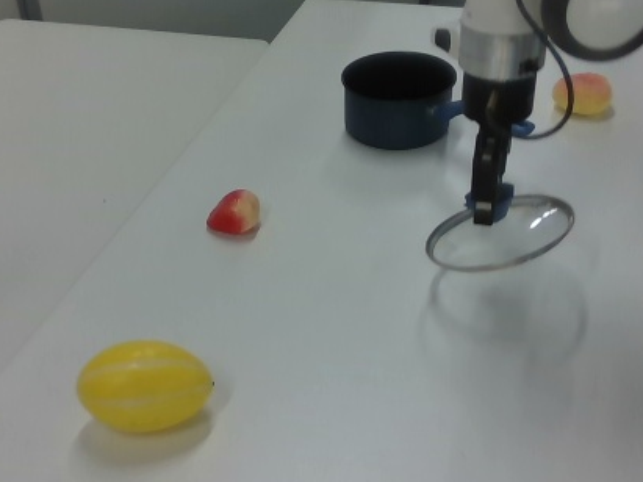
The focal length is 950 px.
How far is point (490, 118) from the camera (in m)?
0.998
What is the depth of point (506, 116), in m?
0.994
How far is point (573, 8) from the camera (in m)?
0.825
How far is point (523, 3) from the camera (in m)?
0.924
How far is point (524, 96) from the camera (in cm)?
98.8
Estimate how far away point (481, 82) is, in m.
0.989
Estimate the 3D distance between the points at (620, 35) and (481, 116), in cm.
19.9
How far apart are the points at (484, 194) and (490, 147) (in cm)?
5.2
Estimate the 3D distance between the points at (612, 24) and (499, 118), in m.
0.192
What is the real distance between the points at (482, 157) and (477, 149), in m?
0.046
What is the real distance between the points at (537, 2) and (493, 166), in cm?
16.9
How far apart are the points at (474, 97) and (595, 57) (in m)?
0.160
